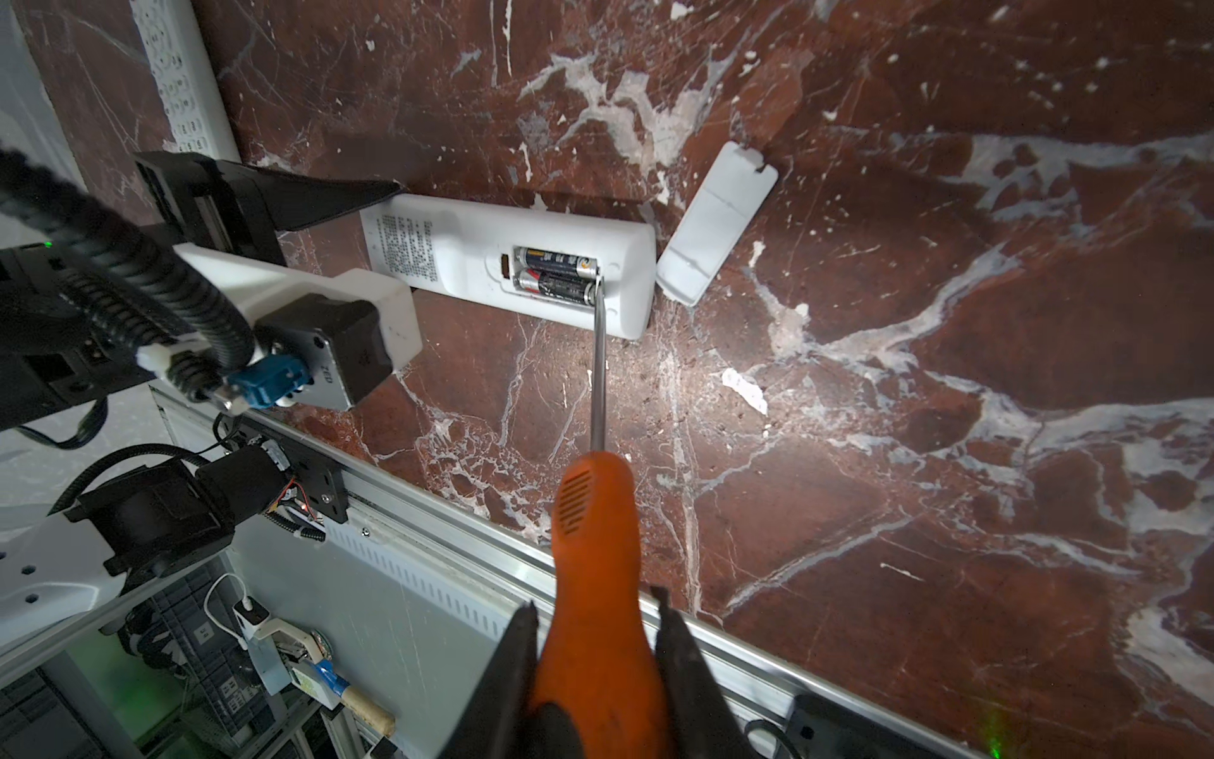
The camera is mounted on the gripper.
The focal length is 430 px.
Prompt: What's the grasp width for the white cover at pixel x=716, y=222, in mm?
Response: 25 mm.

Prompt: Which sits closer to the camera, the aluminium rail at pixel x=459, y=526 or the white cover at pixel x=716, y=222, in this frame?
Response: The white cover.

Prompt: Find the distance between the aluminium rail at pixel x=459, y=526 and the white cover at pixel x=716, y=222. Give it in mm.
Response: 296 mm.

